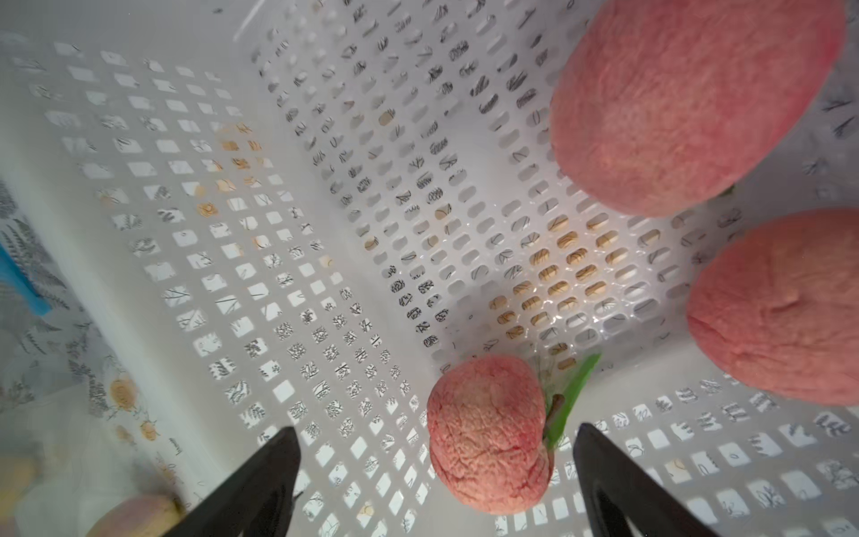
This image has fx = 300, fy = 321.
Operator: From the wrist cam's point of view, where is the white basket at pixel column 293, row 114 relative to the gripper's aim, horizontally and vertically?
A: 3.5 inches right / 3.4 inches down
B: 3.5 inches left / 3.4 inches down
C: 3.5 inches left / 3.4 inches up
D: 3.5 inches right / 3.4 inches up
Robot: C: 3.5 inches left / 3.4 inches up
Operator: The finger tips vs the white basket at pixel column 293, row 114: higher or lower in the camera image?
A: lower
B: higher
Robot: A: lower
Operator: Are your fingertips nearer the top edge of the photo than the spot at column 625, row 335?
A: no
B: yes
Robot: A: no
